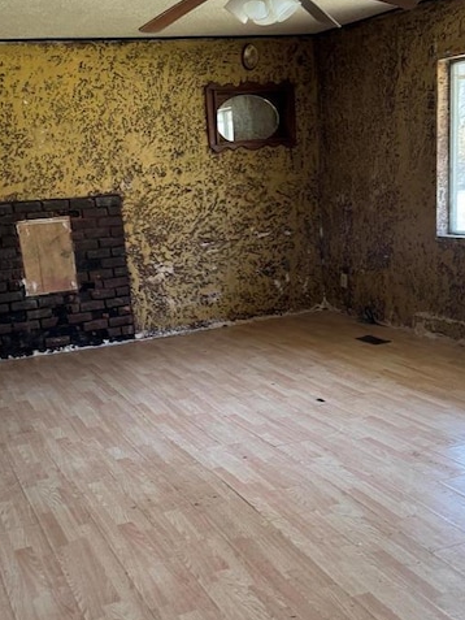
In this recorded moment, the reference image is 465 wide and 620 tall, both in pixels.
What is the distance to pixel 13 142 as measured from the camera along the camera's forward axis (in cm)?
526

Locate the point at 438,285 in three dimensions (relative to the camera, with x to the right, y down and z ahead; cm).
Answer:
(148, -17, 511)

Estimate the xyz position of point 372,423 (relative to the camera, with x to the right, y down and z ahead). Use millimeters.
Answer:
(722, 589, 3598)

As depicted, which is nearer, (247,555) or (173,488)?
(247,555)

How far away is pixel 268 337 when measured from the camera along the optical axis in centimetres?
560

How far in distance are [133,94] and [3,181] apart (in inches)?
48.4

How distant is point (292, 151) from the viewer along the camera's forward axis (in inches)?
243

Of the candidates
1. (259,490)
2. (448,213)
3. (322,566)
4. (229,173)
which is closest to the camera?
(322,566)

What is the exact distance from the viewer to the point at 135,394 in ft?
14.2

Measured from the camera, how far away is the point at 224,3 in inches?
176

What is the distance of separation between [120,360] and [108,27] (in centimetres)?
235

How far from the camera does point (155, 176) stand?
225 inches

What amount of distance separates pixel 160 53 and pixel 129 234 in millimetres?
1433

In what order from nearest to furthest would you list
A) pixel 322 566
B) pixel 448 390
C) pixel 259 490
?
1. pixel 322 566
2. pixel 259 490
3. pixel 448 390

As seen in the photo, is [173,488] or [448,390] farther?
[448,390]

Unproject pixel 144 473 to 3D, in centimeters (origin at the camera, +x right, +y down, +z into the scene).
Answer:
(-41, 76, 315)

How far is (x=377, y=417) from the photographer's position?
3.67 m

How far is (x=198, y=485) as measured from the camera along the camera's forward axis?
2.99 m

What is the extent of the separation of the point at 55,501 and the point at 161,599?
92 cm

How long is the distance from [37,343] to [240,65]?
2.84 m

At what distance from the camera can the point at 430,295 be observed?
5189 mm

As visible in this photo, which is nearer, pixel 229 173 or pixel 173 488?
pixel 173 488

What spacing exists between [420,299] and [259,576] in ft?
11.3
